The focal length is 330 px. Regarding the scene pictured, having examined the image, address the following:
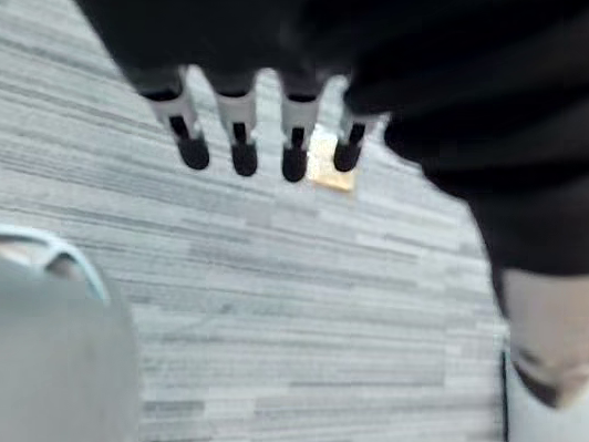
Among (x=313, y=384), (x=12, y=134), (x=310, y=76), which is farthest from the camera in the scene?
(x=313, y=384)

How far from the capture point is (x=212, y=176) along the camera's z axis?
23.92 inches

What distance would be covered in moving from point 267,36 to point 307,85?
0.045 meters

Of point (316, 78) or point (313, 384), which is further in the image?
point (313, 384)

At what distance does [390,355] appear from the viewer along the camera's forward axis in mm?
715

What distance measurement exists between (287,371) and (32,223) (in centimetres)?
47.5

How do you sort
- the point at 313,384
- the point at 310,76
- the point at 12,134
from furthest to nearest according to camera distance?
the point at 313,384, the point at 12,134, the point at 310,76

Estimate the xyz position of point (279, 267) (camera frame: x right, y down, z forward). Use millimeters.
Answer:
(-30, 90, 635)

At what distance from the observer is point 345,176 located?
742 millimetres

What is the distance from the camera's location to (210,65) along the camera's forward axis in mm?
153

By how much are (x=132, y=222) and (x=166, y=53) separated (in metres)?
0.445

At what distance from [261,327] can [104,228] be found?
0.310m

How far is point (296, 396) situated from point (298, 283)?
0.208m

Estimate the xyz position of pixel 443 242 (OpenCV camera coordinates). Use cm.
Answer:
(37.3, 5.4, 84.6)

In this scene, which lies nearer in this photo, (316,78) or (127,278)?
(316,78)

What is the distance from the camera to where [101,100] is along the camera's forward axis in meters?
0.547

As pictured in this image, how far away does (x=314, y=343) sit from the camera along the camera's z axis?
641 mm

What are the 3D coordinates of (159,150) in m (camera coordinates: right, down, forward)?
(-0.231, -0.120, 0.574)

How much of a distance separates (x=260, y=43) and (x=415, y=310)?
74.7 centimetres

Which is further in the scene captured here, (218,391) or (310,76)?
(218,391)

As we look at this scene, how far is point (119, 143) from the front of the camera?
54.6cm

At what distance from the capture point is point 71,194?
502 millimetres

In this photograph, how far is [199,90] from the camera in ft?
2.055
